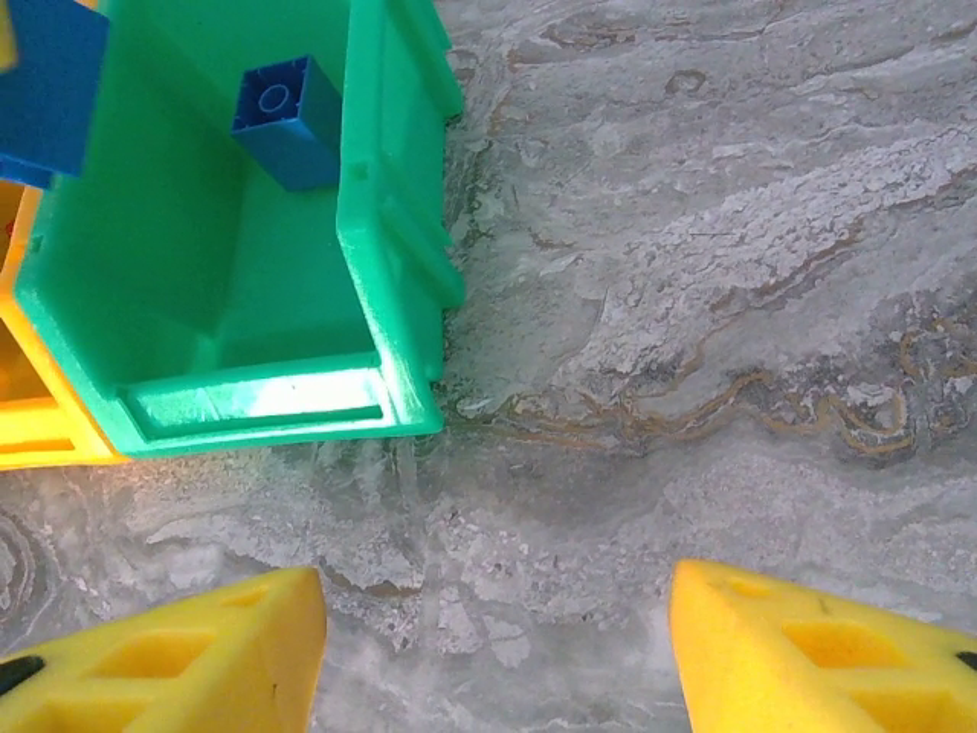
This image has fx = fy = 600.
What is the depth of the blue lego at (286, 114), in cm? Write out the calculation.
Real size ≈ 5.0 cm
Opposite edges: (286, 61), (286, 190)
Apparent size = 190 − 61 = 129 px
Depth = focal length × real size / apparent size = 600 × 5.0 / 129 = 23.3 cm
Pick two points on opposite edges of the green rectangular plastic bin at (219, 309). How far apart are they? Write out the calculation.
Real size ≈ 12.9 cm
Opposite edges: (34, 228), (443, 228)
Apparent size = 443 − 34 = 409 px
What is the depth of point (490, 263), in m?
0.225
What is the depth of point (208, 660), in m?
0.064
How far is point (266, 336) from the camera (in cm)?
24.4
